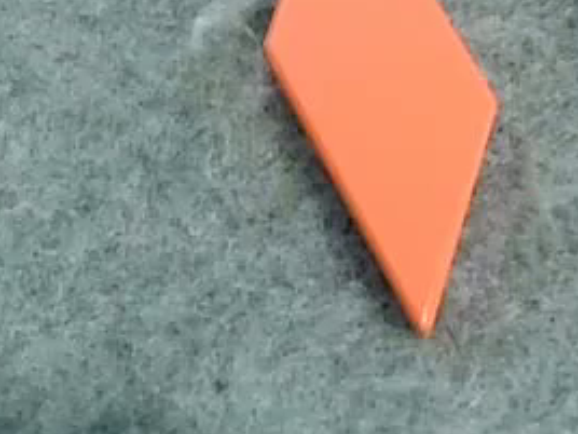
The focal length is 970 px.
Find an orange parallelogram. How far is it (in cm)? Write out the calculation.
Pixel: (382, 117)
Endpoints: (307, 130), (464, 43)
Span in pixels = √((464 - 307)² + (130 - 43)²) = 179 px
Physical span ≈ 2.5 cm
Distance from the camera = focal length × physical span / span in pixels = 970 × 2.5 / 179 = 13.5 cm
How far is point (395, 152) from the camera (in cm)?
13.5
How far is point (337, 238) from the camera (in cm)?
14.4
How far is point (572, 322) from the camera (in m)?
0.136
